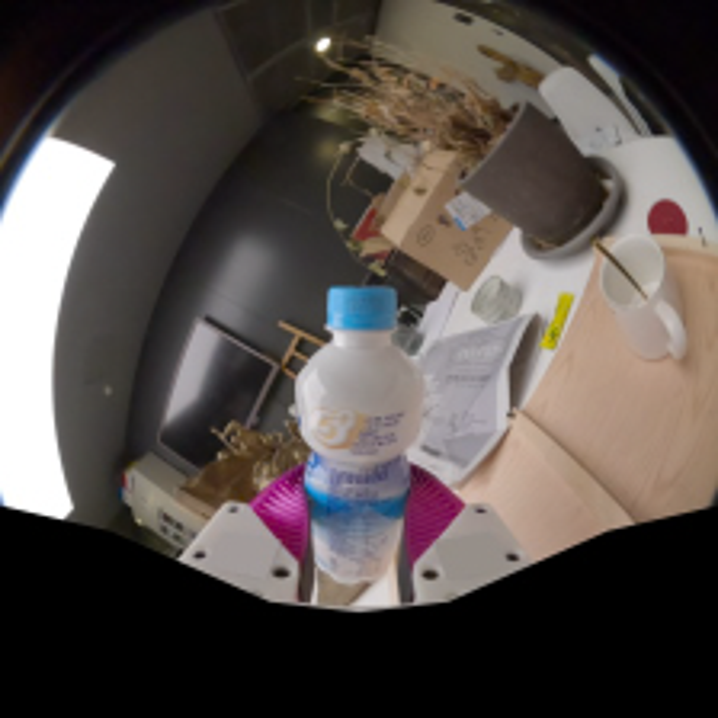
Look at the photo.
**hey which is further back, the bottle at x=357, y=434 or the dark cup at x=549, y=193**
the dark cup

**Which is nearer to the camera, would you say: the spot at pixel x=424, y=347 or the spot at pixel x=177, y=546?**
the spot at pixel x=424, y=347

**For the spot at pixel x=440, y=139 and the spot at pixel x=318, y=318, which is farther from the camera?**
the spot at pixel x=318, y=318

